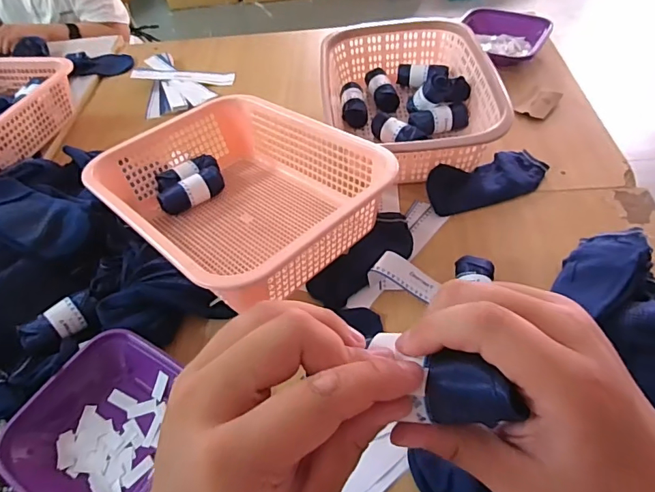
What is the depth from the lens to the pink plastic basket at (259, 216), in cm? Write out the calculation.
Edges: (83, 182), (398, 162)
True size across the line of sight ≈ 45.8 cm
Size in the image = √((398 - 83)² + (182 - 162)²) = 316 px
Focal length ≈ 460 px
Depth = focal length · true size / size in the image = 460 · 45.8 / 316 = 66.7 cm
